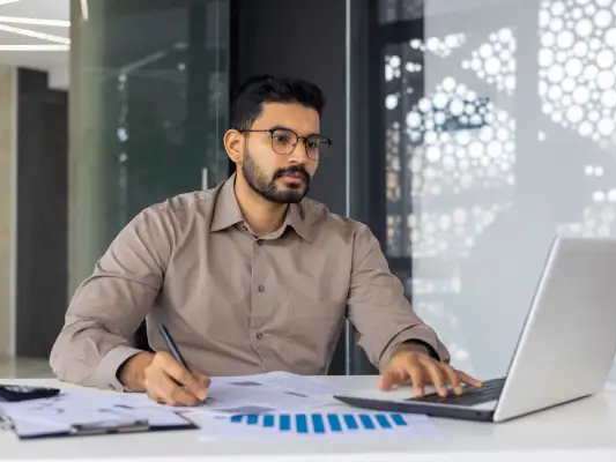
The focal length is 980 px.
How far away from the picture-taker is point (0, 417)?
4.44ft

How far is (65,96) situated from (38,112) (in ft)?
0.87

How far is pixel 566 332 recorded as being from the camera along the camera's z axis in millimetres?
1382

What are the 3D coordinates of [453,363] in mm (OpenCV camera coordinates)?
(639, 581, 4284)

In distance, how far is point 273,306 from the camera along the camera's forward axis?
7.69ft

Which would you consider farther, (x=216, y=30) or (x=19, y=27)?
(x=19, y=27)

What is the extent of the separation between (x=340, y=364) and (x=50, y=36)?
3.30 m

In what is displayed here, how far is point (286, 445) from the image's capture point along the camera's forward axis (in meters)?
1.19

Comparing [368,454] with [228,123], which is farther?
[228,123]

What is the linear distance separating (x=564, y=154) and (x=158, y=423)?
2969 millimetres

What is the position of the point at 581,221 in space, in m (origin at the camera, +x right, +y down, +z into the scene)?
(1.09, -0.04, 3.89)

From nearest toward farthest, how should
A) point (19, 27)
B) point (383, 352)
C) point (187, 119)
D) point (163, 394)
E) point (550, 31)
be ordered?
1. point (163, 394)
2. point (383, 352)
3. point (550, 31)
4. point (187, 119)
5. point (19, 27)

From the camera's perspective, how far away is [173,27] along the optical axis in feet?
16.0

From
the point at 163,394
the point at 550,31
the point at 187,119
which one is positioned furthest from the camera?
the point at 187,119

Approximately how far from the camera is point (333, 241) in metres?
2.42

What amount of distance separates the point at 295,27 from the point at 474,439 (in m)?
3.89

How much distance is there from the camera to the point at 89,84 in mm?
4728

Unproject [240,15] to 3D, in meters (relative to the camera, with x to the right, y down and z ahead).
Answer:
(-0.35, -1.13, 5.10)

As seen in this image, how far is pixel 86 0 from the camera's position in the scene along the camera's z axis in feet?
15.7

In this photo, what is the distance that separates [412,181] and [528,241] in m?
0.65

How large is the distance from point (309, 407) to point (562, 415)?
1.26 ft

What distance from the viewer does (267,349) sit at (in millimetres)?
2332

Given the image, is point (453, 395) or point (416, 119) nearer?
point (453, 395)
